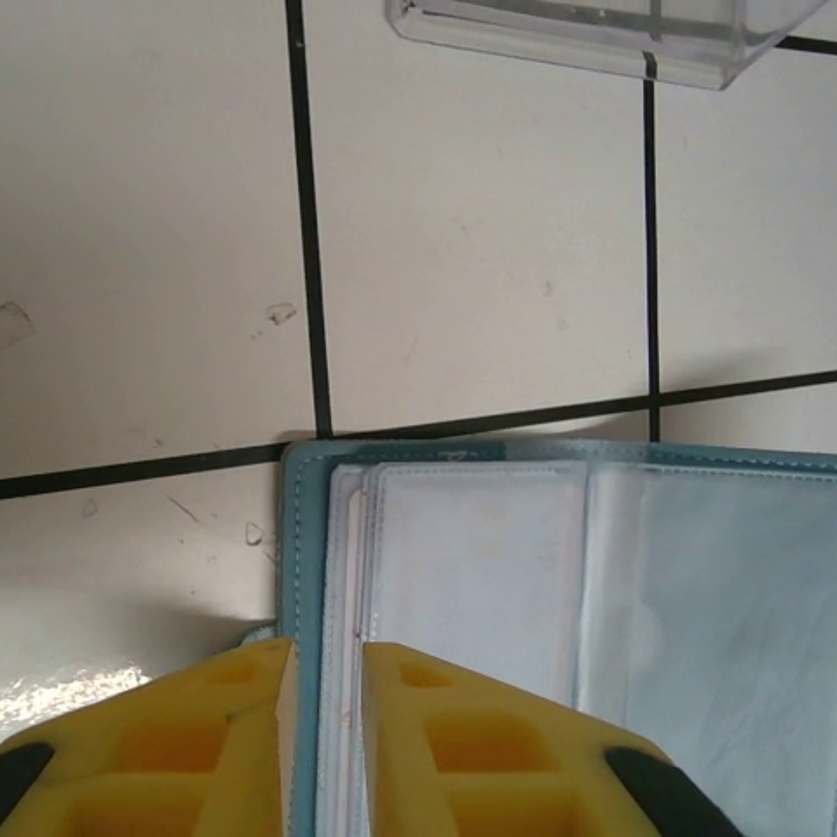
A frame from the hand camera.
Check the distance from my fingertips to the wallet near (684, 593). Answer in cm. The Euclidean distance from the gripper fingertips to the wallet near (684, 593) is 12.5cm.
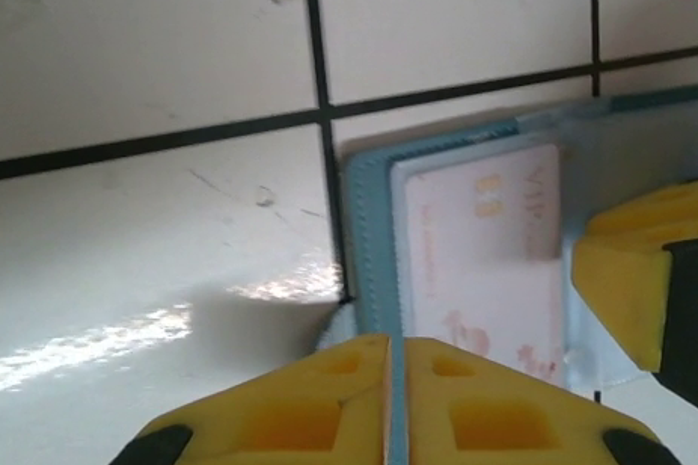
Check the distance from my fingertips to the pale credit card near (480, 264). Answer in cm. The Euclidean distance from the gripper fingertips to the pale credit card near (480, 264) is 8.6cm.
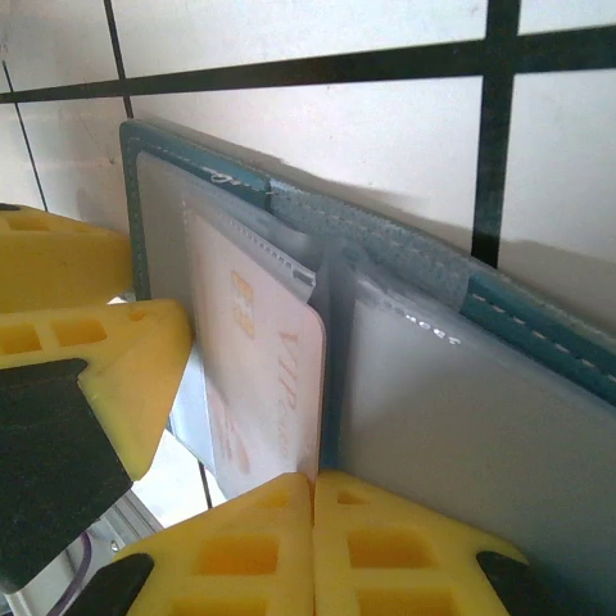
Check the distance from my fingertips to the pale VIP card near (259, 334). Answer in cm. The Euclidean distance from the gripper fingertips to the pale VIP card near (259, 334) is 3.2cm.
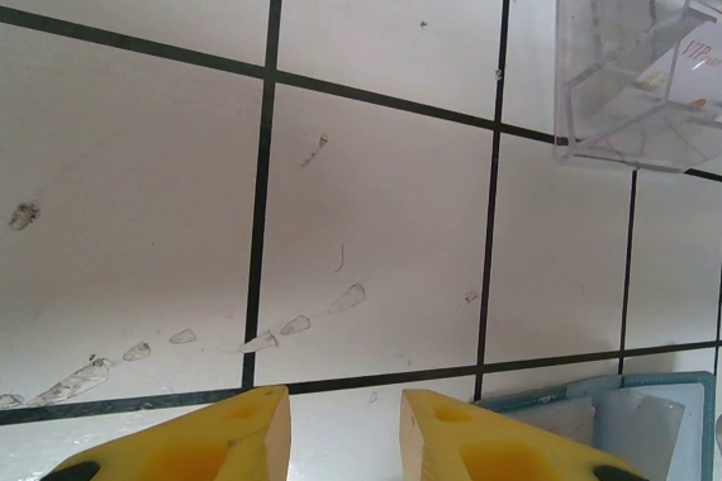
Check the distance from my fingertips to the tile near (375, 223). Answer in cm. The Euclidean distance from the gripper fingertips to the tile near (375, 223) is 9.2cm.
